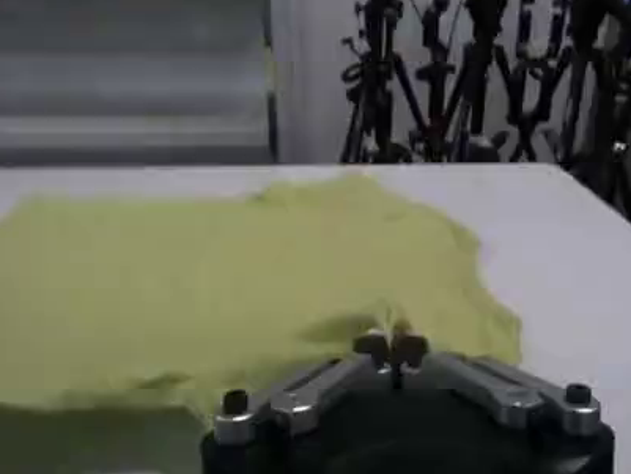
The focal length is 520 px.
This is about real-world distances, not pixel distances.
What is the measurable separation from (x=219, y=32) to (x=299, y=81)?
31.1 centimetres

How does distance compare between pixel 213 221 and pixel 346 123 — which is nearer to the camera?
pixel 213 221

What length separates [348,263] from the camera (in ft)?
1.632

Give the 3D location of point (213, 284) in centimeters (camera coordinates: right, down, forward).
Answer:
(-8.8, 4.1, 47.0)

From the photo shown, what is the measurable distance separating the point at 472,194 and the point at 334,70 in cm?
114.3

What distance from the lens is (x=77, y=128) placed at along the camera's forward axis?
1.249 m

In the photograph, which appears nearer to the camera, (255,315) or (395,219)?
(255,315)

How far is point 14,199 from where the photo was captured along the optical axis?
68.3 cm

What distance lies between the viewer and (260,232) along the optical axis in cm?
56.5

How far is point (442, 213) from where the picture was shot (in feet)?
1.949

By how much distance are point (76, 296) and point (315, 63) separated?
136.9 centimetres

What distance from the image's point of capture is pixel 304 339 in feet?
1.269

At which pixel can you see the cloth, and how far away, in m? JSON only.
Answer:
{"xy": [181, 290], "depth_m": 0.461}

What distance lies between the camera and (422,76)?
1.236 meters

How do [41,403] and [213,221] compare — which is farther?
[213,221]

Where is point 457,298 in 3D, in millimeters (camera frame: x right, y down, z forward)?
(120, 52, 431)

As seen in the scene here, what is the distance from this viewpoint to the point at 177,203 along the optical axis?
2.124 ft

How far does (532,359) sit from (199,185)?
0.495 m
